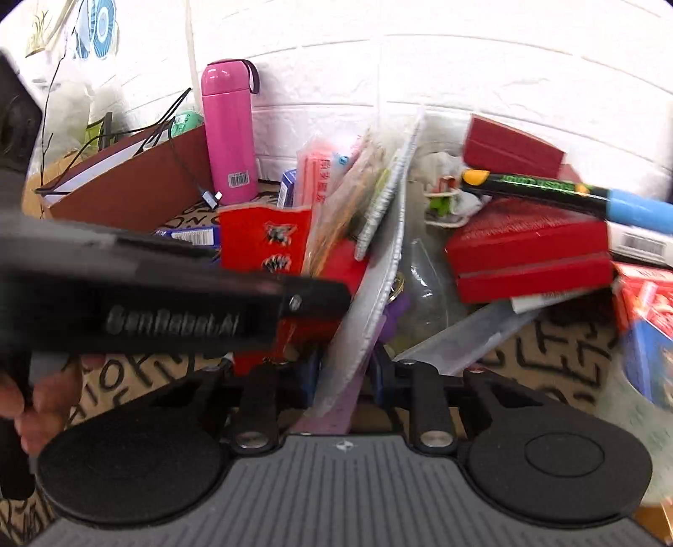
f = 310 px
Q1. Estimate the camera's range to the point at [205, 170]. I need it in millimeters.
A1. 401

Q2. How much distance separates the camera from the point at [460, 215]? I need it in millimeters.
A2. 186

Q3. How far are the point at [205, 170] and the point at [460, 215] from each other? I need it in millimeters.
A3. 364

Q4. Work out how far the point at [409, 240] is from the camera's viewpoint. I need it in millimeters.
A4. 193

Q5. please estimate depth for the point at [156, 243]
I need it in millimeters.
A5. 129

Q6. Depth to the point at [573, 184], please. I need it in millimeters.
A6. 130

